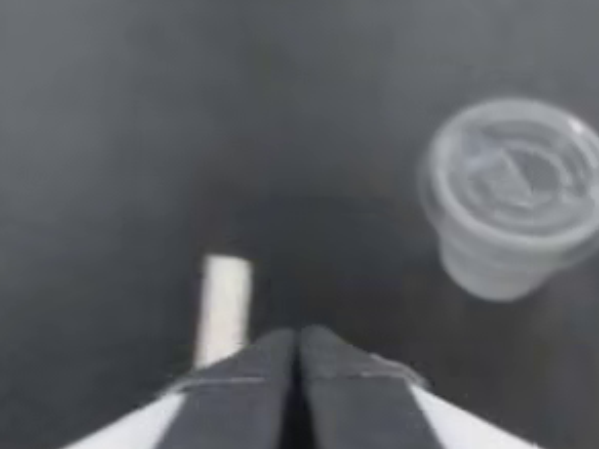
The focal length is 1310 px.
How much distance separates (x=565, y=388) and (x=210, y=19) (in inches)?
5.47

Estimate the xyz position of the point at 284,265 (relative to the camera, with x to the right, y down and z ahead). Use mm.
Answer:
(-4, 10, 316)

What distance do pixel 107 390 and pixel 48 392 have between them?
0.043 ft

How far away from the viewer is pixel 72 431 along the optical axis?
28.7 cm

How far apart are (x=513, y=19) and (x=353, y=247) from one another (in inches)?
3.58

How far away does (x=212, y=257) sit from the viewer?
0.32 m

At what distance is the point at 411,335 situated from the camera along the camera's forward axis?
0.31 metres

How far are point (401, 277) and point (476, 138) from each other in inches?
1.52

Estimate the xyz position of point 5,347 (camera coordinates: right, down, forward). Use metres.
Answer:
(-0.067, 0.028, 0.298)

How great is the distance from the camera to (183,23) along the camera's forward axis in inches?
14.06

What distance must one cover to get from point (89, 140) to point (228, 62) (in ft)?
0.15

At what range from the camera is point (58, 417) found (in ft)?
0.95

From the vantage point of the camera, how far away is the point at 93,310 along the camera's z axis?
30.5cm

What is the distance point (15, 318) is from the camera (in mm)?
302

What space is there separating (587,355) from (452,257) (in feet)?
0.13

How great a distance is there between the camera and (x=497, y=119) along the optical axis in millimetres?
307

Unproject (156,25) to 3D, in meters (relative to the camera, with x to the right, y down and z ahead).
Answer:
(-0.038, -0.053, 0.356)

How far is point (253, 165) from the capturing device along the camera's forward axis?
0.33 metres
